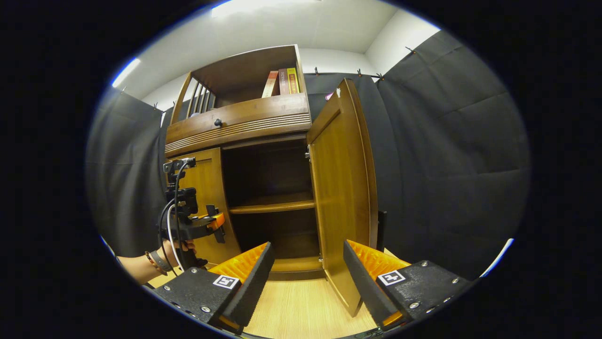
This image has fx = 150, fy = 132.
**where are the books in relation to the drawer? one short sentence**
the books are on the open shelf above the drawer.

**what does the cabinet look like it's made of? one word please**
wood

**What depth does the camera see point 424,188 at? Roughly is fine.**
776mm

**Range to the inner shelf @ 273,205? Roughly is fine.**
486mm

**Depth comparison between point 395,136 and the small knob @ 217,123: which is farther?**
Point 395,136

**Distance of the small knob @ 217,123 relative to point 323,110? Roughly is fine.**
342mm

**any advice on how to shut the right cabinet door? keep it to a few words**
push it gently toward the cabinet

